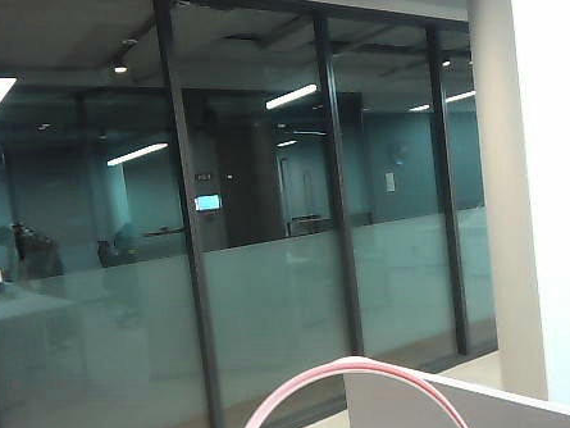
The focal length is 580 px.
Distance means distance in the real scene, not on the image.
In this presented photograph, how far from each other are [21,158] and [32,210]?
26.7 cm

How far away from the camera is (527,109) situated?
2022 mm

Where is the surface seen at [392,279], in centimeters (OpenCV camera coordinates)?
(76.2, 46.7, 408.5)

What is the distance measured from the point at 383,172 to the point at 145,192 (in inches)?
69.00

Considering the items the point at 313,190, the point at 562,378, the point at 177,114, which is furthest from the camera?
the point at 313,190

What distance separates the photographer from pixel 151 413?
308.2 centimetres

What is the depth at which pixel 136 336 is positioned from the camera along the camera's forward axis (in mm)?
3076

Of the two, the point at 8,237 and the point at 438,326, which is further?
the point at 438,326

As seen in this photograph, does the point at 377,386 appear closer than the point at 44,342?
Yes

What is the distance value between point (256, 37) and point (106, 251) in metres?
1.632

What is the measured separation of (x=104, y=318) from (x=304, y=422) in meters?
1.434

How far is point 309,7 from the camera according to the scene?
3.846 metres

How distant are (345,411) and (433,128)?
220.6 centimetres

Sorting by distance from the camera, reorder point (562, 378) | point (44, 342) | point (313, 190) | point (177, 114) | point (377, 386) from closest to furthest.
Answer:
1. point (377, 386)
2. point (562, 378)
3. point (44, 342)
4. point (177, 114)
5. point (313, 190)

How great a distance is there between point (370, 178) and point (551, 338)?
2.248 metres

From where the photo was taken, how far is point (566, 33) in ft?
6.465

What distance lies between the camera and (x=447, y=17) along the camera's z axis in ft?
14.447

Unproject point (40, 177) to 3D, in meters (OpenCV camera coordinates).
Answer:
(-1.229, -0.181, 2.987)

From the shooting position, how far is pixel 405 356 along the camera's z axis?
410.8 cm

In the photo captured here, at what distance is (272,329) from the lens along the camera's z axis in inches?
138.51

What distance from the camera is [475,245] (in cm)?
453.2

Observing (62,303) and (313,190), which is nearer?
(62,303)

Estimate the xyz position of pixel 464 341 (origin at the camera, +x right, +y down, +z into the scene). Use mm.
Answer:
(1365, 970, 4365)
